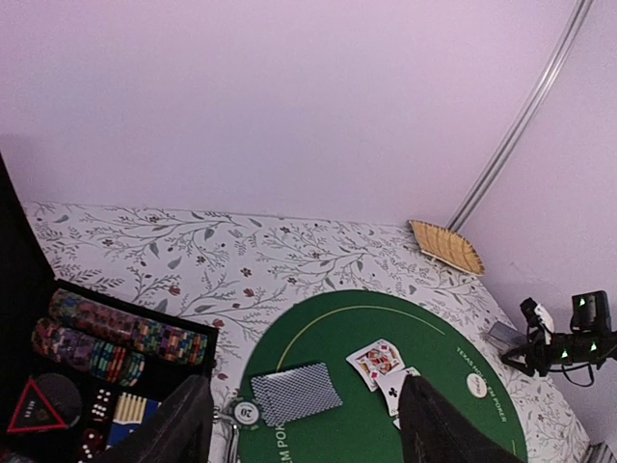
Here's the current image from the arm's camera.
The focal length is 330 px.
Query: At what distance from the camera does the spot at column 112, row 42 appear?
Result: 32.3 centimetres
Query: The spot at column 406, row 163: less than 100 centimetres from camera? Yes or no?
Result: yes
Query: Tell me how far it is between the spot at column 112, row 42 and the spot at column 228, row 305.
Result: 38.2 centimetres
